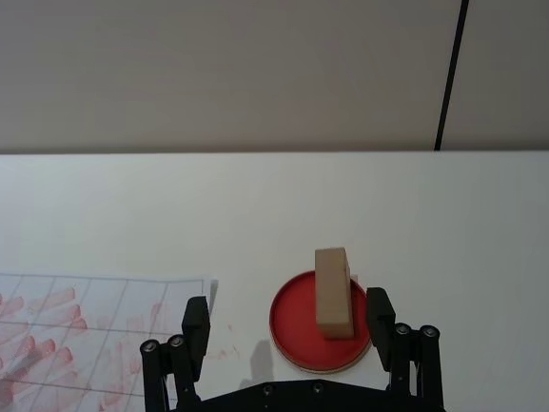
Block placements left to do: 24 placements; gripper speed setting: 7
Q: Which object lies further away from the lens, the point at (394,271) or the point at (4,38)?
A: the point at (4,38)
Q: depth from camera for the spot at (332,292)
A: 0.231 m
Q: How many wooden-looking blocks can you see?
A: There is one wooden-looking block.
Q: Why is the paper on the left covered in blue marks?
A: The marks on that paper are actually reddish, not blue.
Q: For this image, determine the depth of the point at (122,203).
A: 0.352 m
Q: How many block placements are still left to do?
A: 24 placements
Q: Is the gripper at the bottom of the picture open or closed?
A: Open
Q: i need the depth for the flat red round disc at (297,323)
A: 0.255 m
